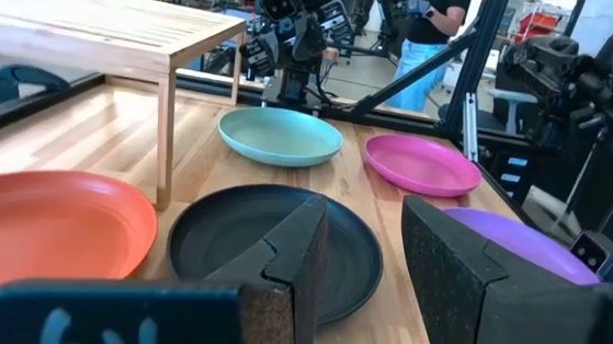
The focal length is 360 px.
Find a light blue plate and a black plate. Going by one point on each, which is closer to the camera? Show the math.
Light blue plate: pixel (282, 137), depth ≈ 61.5 cm
Black plate: pixel (228, 219), depth ≈ 37.5 cm
Depths: 37.5 < 61.5
Closer: black plate
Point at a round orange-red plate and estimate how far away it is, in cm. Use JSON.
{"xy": [69, 221], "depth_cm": 32.3}
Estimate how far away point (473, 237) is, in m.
0.077
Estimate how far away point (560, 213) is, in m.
2.847
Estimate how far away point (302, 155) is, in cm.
57.3
